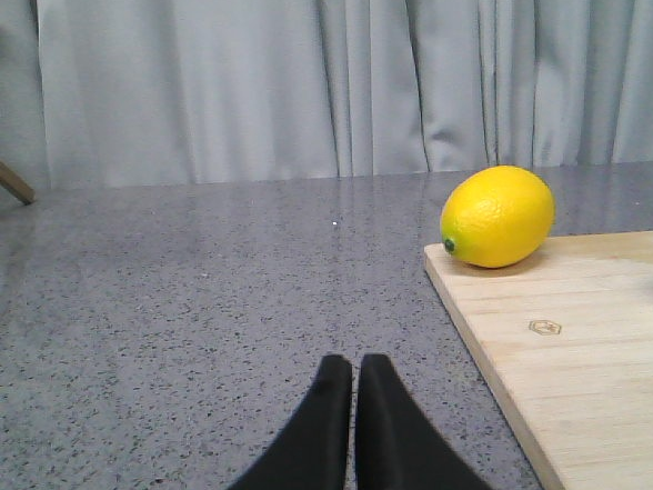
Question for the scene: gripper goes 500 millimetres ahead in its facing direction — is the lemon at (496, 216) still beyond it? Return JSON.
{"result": false}
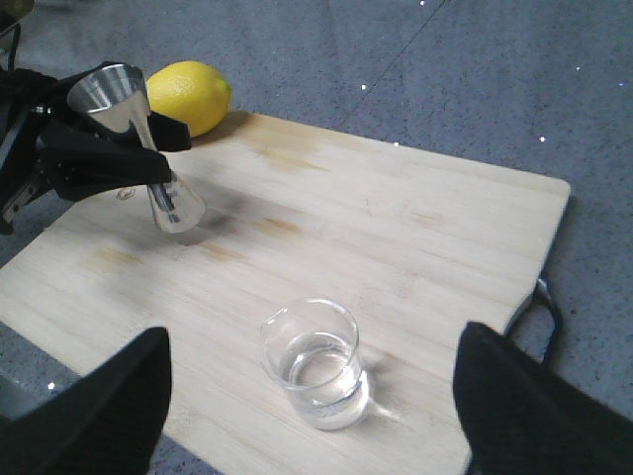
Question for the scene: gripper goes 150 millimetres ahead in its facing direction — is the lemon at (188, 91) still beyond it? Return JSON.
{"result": true}
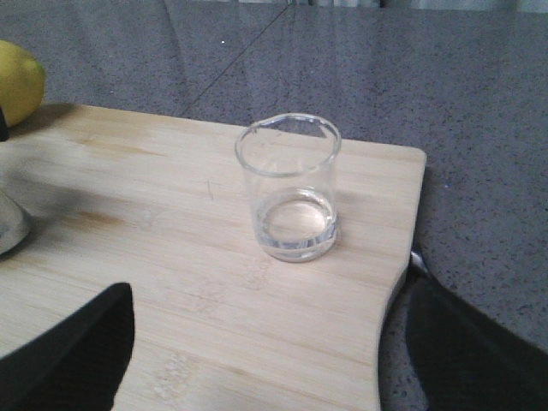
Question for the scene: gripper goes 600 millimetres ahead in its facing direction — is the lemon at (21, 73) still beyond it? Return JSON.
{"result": false}
